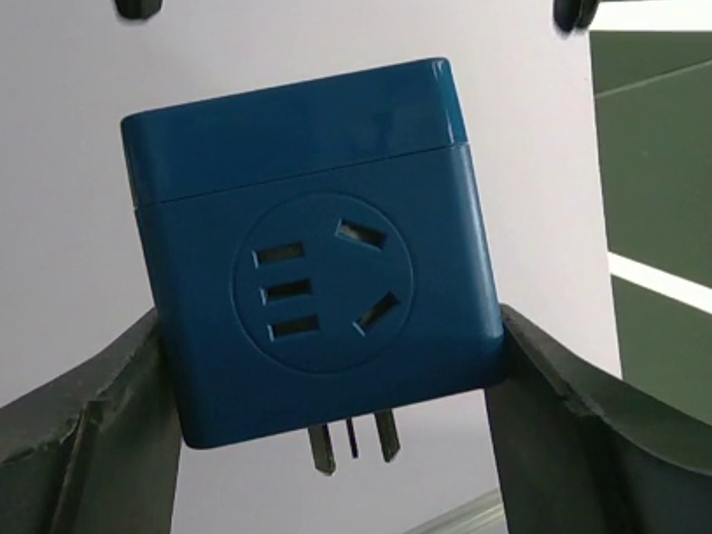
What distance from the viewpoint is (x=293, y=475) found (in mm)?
792

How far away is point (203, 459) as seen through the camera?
74.5cm

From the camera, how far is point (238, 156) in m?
0.109

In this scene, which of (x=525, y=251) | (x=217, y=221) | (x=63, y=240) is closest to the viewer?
(x=217, y=221)

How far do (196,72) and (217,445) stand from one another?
1.813ft

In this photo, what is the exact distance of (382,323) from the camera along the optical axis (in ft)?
0.377

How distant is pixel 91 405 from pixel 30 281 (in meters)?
0.596

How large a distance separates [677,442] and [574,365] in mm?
31

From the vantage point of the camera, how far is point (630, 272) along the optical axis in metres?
1.850

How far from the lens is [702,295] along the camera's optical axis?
1.965 m

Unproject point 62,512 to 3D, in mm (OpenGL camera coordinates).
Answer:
(-33, -28, -79)

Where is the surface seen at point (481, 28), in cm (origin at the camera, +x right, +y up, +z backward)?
(13.0, 24.5, -69.2)

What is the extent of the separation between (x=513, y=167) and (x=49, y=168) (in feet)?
1.560

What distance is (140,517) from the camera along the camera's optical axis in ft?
0.353

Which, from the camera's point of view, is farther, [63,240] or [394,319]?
[63,240]

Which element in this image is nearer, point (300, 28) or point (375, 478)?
point (300, 28)

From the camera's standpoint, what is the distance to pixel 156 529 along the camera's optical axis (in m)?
0.117

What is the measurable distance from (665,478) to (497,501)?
0.860 metres

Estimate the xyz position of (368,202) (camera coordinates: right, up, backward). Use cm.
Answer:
(0.2, 1.1, -11.2)

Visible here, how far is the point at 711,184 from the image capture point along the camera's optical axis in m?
1.864

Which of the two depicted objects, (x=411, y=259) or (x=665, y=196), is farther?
(x=665, y=196)

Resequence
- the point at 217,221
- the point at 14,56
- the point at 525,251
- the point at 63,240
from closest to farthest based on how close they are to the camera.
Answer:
the point at 217,221 → the point at 14,56 → the point at 63,240 → the point at 525,251

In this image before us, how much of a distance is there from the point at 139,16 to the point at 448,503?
843 millimetres
